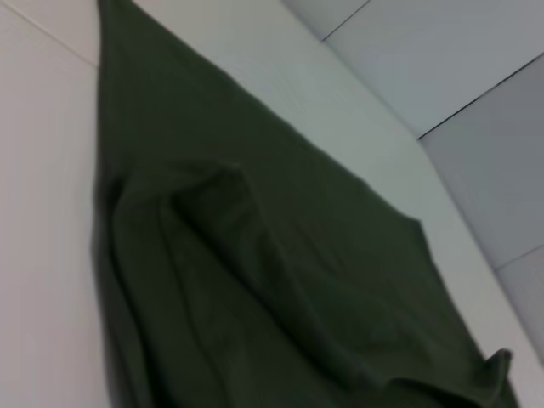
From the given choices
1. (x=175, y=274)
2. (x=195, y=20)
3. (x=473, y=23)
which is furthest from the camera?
(x=473, y=23)

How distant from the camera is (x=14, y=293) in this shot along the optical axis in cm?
20.0

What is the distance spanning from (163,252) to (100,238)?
3.7 cm

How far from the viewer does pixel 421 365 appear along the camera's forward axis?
460 millimetres

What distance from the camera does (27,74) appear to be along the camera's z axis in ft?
0.92

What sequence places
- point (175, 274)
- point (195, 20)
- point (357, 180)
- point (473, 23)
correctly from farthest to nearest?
point (473, 23), point (357, 180), point (195, 20), point (175, 274)

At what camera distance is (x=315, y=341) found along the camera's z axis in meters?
0.34

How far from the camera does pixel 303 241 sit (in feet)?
1.39

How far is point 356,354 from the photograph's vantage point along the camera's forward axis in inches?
14.94

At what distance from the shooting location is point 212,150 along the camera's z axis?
38.8 centimetres

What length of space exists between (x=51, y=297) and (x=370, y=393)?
0.774ft

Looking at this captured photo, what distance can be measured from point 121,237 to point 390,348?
266mm

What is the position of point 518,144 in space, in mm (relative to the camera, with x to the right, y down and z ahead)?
(512, -129, 1062)

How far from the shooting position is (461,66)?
1.10 meters

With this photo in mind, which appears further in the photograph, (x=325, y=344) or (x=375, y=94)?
(x=375, y=94)

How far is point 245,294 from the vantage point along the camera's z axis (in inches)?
12.24

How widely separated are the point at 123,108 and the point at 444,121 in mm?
1012

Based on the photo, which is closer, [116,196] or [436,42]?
[116,196]

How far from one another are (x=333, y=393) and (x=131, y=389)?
153mm

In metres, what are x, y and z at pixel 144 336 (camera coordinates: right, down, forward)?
(-0.055, 0.058, 0.234)

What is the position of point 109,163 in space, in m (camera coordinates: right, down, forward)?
(-0.087, -0.024, 0.288)

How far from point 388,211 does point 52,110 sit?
0.49 metres

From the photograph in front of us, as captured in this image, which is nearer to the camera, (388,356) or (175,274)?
(175,274)
